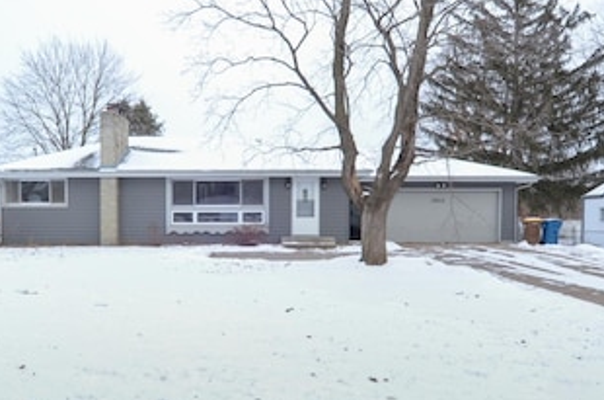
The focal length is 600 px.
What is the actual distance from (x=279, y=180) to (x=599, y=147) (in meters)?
23.1

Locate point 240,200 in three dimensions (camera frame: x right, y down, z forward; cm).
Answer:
(-219, 3, 2072)

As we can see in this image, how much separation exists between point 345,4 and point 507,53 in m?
3.45

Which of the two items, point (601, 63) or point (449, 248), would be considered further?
point (601, 63)

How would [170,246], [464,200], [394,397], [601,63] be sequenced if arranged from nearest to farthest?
[394,397] < [170,246] < [464,200] < [601,63]

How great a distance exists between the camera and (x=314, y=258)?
15083 millimetres

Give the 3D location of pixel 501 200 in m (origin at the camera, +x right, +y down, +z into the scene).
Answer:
(7.09, 0.06, 22.67)

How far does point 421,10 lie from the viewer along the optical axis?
12839 mm

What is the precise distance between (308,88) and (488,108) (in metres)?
4.92

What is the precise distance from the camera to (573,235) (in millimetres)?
32034

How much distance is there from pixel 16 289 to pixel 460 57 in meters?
10.3

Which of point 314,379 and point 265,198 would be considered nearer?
point 314,379

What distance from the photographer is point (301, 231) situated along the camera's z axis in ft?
67.4

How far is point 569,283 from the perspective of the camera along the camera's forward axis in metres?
12.2

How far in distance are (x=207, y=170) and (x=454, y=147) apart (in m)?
8.46

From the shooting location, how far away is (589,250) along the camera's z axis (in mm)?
20389

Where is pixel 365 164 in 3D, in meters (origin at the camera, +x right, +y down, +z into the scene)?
(2.04, -1.14, 20.67)

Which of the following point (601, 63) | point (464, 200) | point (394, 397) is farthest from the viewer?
point (601, 63)

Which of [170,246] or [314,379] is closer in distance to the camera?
[314,379]

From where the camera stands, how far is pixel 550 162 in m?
35.7

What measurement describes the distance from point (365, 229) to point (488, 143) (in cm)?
333

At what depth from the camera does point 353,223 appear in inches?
892

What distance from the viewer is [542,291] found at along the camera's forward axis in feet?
35.7
